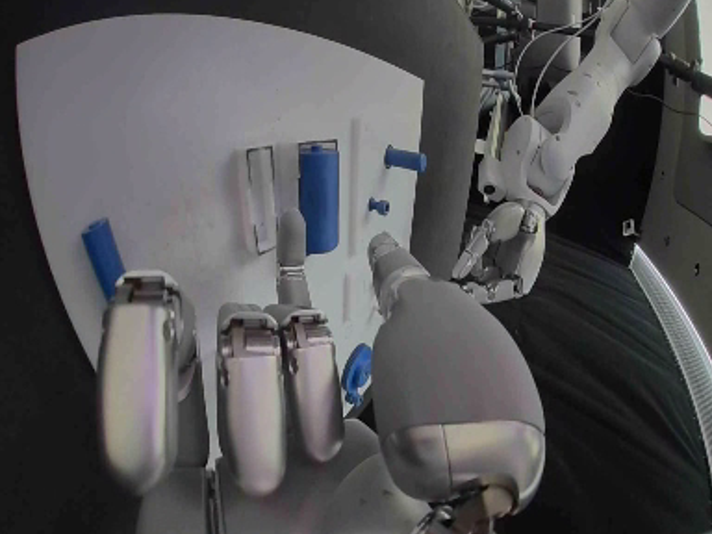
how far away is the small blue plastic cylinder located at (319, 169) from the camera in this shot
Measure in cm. It's roughly 15.4 cm from the lens.
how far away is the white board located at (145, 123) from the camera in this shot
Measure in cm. It's roughly 9.0 cm from the lens.
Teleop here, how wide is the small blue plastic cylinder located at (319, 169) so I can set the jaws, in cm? That'd be about 2.7 cm.
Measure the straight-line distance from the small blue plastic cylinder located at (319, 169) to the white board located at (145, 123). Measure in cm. Just about 10.4 cm.
